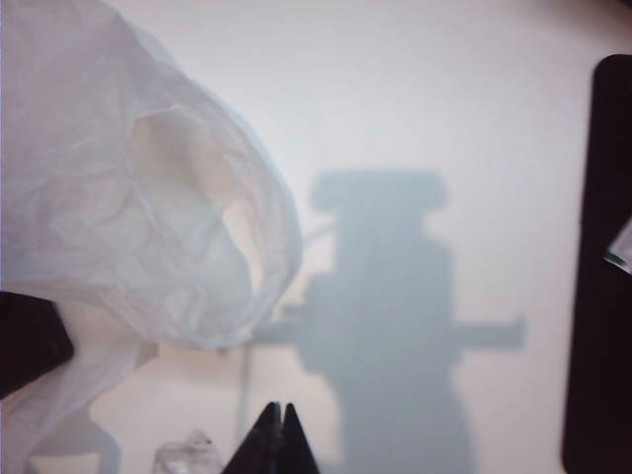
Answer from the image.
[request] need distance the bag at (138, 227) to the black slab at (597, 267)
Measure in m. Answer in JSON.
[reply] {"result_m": 0.309}
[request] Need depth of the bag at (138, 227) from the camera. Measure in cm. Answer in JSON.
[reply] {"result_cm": 31.3}
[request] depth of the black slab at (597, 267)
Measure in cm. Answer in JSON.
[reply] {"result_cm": 29.4}
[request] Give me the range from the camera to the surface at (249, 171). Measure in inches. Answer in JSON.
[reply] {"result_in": 12.3}
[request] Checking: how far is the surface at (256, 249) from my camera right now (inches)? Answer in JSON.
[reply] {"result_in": 12.1}
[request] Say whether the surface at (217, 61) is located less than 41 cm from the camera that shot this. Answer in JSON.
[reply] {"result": true}
